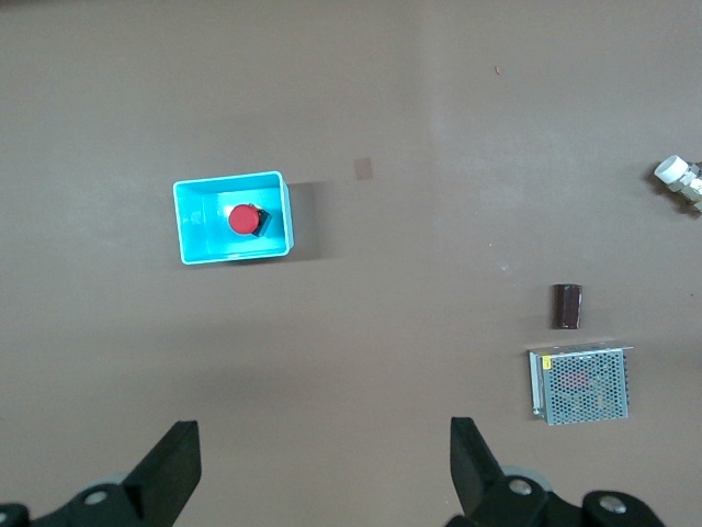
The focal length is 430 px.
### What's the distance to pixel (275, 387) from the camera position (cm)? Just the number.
62.8

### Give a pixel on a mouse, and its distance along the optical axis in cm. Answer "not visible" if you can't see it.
not visible

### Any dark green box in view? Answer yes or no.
No.

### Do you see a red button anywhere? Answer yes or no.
Yes.

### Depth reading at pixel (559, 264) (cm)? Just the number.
59.9

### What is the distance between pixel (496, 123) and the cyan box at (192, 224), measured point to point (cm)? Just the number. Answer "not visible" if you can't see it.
44.3

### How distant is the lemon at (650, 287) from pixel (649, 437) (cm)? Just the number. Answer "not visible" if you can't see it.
not visible

